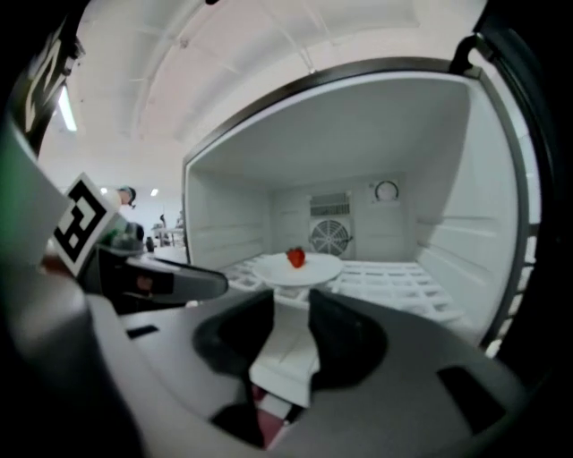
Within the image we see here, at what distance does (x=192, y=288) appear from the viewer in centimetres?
9.6

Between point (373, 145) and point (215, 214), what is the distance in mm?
281

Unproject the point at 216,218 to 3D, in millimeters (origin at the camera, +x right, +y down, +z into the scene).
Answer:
(-140, -14, 239)

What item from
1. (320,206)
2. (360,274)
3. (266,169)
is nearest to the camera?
(360,274)

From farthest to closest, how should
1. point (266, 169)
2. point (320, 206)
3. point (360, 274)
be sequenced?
point (320, 206) > point (266, 169) > point (360, 274)

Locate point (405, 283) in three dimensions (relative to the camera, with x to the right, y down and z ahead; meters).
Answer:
(0.157, 0.078, 0.142)

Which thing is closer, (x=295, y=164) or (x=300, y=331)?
(x=295, y=164)

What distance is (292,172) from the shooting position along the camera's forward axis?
0.823 ft

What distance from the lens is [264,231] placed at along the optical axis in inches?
14.10

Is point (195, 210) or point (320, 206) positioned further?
point (320, 206)

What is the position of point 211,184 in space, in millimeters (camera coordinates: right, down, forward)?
(-147, -78, 230)

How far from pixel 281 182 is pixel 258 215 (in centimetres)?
10.0

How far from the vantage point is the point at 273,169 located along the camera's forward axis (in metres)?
0.235

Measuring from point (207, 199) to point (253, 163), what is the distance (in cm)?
10.9

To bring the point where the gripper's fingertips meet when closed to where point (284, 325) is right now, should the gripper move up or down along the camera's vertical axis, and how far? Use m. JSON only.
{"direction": "down", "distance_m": 0.228}

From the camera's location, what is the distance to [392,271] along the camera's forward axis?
7.21 inches

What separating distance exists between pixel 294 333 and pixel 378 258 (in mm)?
282

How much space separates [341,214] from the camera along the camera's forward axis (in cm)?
27.6

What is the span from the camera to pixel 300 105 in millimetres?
94

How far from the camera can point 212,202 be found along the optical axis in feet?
0.762

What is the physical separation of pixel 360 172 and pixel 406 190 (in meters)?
0.098

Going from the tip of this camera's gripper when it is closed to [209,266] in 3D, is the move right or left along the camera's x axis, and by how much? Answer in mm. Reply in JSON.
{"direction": "left", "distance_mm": 143}

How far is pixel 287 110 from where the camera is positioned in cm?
10.0

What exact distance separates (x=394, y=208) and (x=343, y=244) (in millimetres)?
126

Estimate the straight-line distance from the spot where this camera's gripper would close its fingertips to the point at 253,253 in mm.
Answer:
235

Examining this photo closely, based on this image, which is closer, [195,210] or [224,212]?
[195,210]

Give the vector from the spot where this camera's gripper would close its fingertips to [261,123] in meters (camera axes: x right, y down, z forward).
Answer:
(-0.021, -0.156, 0.010)
